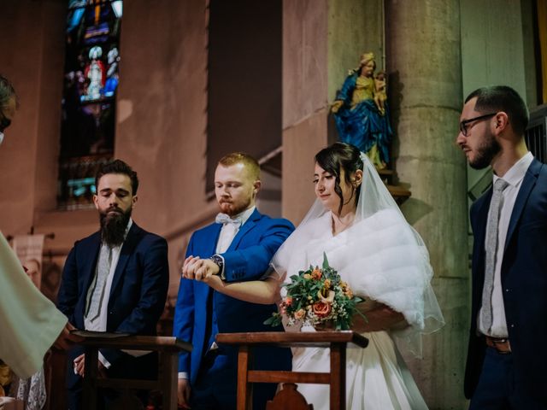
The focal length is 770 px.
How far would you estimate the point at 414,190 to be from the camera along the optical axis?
622 centimetres

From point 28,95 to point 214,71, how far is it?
2.83m

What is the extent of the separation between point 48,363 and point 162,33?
14.3ft

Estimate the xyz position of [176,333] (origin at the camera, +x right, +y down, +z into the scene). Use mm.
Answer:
(-511, 677, 4059)

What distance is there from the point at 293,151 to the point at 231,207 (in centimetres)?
315

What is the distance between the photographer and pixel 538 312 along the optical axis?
9.84ft

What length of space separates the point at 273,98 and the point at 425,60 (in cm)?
255

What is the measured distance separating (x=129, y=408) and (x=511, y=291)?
1.67 m

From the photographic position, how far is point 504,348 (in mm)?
3123

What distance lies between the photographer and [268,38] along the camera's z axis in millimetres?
8727

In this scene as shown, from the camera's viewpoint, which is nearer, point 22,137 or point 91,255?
point 91,255

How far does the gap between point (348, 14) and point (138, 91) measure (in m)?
4.01

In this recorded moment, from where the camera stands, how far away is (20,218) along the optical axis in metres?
10.0

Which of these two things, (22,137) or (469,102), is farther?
(22,137)

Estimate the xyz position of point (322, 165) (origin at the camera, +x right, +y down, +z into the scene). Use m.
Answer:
(0.24, -0.19, 3.78)

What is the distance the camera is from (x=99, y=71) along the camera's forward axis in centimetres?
1066

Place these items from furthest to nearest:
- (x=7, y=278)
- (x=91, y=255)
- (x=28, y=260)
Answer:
(x=28, y=260)
(x=91, y=255)
(x=7, y=278)

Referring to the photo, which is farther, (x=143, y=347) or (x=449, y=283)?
(x=449, y=283)

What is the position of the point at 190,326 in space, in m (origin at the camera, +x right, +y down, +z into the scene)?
(-0.44, 0.65, 4.10)

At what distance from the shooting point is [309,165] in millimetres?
6926

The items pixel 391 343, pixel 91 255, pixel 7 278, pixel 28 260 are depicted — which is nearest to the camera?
pixel 7 278

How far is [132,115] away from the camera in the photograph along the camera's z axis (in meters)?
10.0

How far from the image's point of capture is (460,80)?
6484mm
